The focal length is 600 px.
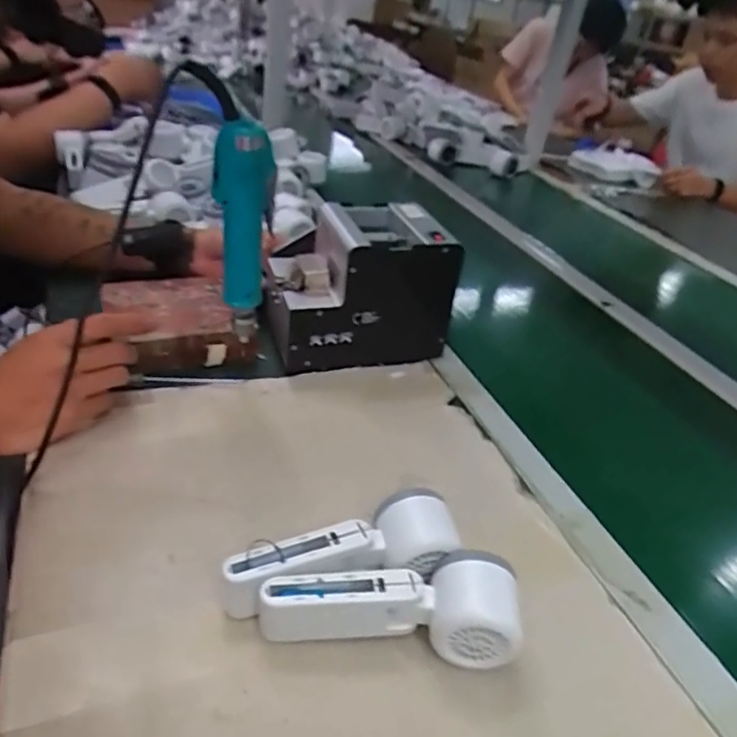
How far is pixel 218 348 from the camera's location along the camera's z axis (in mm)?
616

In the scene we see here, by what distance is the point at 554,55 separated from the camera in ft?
4.309

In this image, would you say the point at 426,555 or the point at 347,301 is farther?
the point at 347,301

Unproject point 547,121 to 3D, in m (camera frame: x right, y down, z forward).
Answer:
(0.395, -0.546, 1.328)

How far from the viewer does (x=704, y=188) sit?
4.486 feet

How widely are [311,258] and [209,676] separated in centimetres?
41.8

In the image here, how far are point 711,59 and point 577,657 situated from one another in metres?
1.433

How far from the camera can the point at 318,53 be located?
5.571 feet

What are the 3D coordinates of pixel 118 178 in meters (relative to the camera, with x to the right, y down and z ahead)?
(-0.342, -0.260, 0.825)

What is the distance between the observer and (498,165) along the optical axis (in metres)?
1.296

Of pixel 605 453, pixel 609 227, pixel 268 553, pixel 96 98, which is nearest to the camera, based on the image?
pixel 268 553

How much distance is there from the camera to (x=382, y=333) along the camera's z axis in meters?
0.631

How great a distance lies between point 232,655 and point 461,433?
0.928 feet

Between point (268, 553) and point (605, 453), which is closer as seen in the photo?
point (268, 553)

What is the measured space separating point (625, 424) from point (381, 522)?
38.25 inches

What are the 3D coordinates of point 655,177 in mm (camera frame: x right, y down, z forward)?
(661, -441, 1388)

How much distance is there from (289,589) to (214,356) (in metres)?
0.300

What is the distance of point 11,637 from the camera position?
0.365 meters

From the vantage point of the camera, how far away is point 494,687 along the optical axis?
0.380 m

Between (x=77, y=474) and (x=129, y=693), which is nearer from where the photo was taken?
(x=129, y=693)

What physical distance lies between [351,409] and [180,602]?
248mm

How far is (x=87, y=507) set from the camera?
44.9 cm

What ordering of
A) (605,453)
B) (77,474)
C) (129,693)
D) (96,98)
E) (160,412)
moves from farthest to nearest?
(605,453) > (96,98) > (160,412) > (77,474) > (129,693)
